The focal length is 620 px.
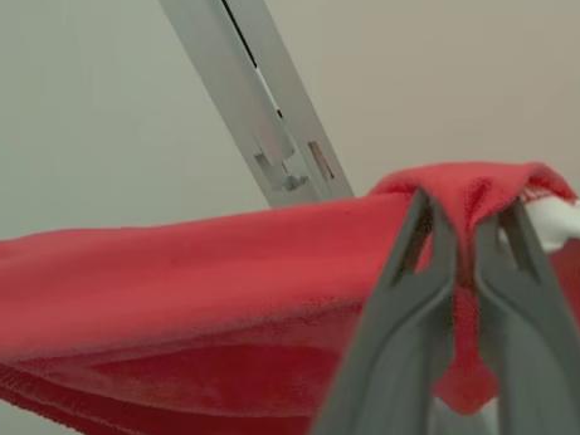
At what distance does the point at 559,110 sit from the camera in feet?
1.30

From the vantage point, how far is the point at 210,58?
48.5 centimetres

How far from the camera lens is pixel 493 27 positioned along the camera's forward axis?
0.39 m

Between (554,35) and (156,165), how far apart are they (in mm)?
339

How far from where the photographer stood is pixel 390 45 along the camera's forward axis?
0.42m

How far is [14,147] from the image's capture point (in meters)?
0.60

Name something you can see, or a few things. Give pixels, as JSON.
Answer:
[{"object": "garment", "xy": [141, 298]}, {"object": "white label", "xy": [575, 218]}]

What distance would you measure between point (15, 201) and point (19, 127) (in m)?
0.08

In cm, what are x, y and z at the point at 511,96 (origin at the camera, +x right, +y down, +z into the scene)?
(15.1, -8.3, 40.5)

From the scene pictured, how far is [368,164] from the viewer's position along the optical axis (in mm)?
478

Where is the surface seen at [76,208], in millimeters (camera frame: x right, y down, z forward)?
(-183, -11, 612)

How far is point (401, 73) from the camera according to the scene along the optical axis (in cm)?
43.0

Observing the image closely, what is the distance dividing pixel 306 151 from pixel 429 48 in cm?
13.2

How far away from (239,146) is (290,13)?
120mm

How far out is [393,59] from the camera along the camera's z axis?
428mm
